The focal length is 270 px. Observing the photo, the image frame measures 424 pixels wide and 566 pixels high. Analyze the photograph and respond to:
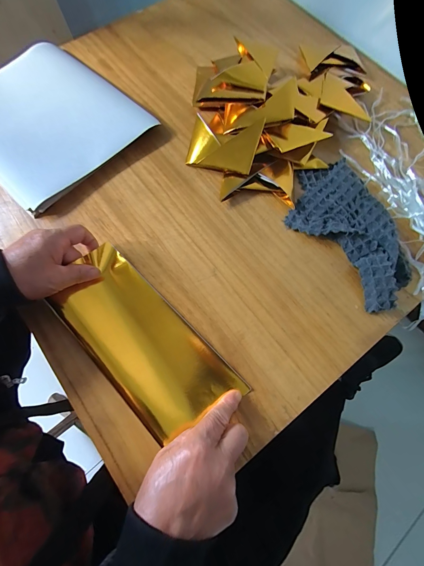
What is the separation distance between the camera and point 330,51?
0.445 m

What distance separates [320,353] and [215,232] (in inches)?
7.67

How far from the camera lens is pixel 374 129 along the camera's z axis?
0.402 meters

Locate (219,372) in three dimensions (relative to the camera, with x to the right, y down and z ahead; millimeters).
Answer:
(8, 99, 295)

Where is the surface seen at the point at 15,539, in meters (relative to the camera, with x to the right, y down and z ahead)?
(-0.179, 0.233, 0.243)

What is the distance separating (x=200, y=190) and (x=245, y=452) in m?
0.322

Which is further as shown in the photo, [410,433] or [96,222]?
[410,433]

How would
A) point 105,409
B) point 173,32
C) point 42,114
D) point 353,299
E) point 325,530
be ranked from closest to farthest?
point 105,409 → point 353,299 → point 42,114 → point 173,32 → point 325,530

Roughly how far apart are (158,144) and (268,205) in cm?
18.6

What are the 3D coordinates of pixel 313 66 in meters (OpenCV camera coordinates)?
(0.164, -0.348, 0.430)

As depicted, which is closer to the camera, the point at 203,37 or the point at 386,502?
the point at 203,37

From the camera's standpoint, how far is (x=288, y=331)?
31.1cm

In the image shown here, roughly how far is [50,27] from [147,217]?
89.3 centimetres

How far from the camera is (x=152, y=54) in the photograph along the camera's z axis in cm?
44.4

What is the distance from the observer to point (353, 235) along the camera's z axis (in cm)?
32.9

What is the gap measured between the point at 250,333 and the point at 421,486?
744mm

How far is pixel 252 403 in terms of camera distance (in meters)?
0.287

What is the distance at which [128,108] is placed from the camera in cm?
39.6

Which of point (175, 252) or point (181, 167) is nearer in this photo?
point (175, 252)

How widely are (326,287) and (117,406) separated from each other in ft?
0.906

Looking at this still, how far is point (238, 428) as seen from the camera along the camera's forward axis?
0.251 m

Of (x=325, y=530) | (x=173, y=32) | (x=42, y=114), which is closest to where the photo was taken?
(x=42, y=114)

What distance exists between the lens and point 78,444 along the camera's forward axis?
2.143ft
